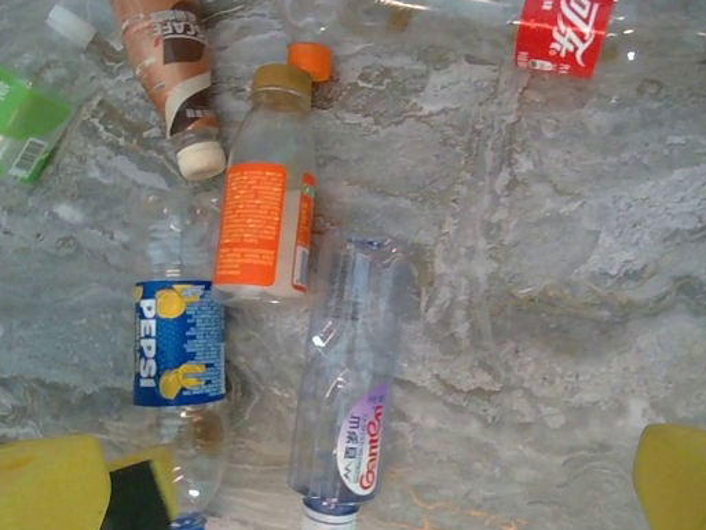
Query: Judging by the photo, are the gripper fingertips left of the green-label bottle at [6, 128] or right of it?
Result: right
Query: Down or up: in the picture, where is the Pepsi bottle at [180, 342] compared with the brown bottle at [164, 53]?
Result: down
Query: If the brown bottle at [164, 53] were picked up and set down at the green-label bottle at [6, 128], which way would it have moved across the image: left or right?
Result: left
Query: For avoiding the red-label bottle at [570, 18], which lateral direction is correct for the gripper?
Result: left
